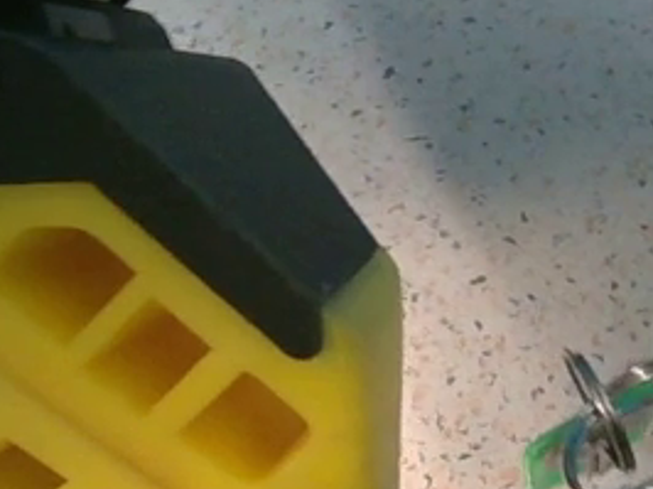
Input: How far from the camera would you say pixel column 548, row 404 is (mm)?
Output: Roughly 246mm.
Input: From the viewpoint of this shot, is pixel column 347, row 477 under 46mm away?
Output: No
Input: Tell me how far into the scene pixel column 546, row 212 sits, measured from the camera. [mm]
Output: The camera is 267mm from pixel column 546, row 212.
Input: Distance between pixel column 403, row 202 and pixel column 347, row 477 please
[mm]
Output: roughly 191mm
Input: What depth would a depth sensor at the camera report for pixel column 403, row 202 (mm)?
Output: Its depth is about 279mm.
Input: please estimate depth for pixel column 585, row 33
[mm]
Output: Roughly 286mm.
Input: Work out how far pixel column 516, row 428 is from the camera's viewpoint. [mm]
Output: Roughly 245mm.
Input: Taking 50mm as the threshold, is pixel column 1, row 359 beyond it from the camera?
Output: Yes
